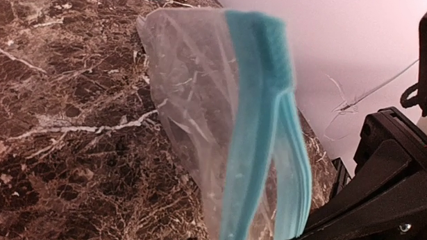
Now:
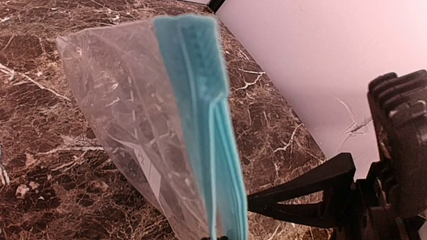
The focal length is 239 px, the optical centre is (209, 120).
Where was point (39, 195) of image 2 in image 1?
[13, 191]
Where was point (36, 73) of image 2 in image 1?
[6, 42]
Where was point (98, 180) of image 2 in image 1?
[81, 166]
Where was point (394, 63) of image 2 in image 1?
[388, 44]
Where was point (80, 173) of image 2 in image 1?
[60, 160]
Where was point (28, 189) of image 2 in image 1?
out of view
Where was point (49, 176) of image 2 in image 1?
[24, 166]
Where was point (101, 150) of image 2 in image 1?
[83, 130]
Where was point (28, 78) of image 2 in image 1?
out of view
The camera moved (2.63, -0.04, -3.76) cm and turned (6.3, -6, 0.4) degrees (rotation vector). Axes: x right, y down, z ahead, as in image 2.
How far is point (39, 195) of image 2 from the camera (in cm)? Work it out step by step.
Match in image 1: (13, 191)
Lens distortion: too large to triangulate
Depth by eye ≈ 19.1 cm
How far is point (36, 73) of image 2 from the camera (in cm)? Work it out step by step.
Match in image 1: (6, 42)
Lens distortion: too large to triangulate
Depth by eye ≈ 25.8 cm
